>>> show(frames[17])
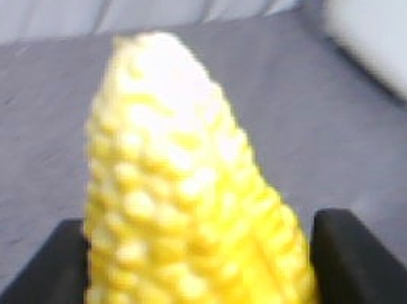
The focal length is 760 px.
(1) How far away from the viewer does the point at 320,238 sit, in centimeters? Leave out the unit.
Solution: 10.9
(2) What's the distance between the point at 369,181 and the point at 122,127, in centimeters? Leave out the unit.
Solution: 61.6
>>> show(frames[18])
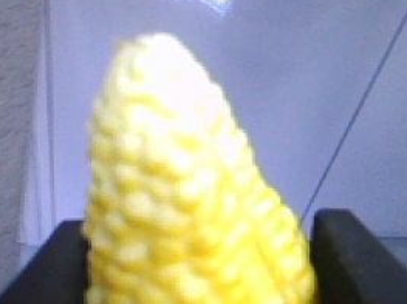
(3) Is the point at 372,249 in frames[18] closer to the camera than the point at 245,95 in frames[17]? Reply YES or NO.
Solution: YES
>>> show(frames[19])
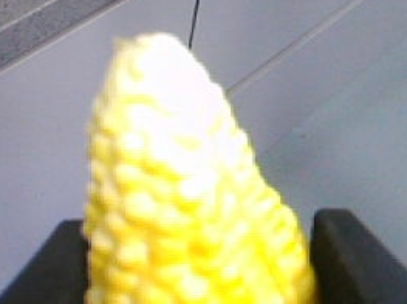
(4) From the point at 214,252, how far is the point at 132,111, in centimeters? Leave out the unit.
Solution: 2.1
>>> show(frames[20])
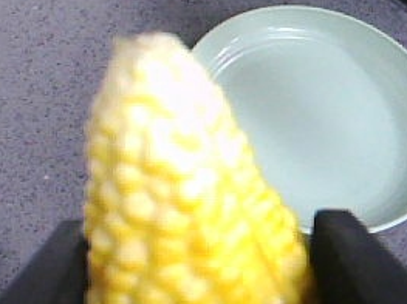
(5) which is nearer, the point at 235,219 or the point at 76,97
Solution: point at 235,219
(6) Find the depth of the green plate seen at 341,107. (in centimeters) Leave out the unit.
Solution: 58.2
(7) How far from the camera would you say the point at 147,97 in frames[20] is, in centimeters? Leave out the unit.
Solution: 10.0
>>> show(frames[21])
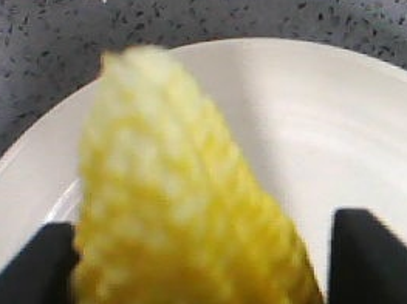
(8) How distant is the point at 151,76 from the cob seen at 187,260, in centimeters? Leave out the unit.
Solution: 2.5
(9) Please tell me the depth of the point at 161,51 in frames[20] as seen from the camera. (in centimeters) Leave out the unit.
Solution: 10.5
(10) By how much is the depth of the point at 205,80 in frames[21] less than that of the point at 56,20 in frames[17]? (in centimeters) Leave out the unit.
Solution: 40.5
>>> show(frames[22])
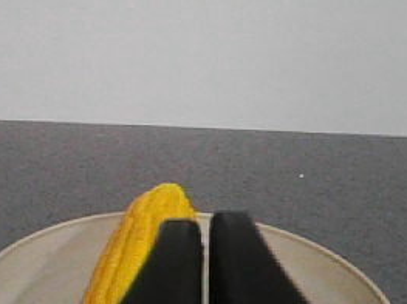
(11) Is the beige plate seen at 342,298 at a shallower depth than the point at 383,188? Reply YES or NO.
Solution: YES
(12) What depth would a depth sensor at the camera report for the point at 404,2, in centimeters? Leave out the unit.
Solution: 72.5
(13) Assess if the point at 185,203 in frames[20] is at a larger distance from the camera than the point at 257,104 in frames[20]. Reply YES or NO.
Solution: NO
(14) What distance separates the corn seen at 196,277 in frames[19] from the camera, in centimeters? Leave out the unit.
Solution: 10.1
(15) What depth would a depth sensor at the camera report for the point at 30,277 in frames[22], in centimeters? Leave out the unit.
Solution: 41.2
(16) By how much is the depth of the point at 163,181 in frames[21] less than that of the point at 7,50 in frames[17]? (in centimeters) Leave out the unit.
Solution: 51.7
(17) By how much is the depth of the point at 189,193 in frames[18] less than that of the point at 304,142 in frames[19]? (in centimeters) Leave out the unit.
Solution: 144.4
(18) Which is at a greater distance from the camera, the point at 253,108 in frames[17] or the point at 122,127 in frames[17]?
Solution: point at 253,108 in frames[17]
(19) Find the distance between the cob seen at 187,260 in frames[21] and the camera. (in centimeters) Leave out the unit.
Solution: 9.9
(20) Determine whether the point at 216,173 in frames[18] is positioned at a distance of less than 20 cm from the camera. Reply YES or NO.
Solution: YES
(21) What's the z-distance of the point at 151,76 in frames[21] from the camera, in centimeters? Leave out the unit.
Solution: 10.3
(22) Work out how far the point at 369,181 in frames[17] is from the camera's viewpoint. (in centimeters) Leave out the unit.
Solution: 69.2
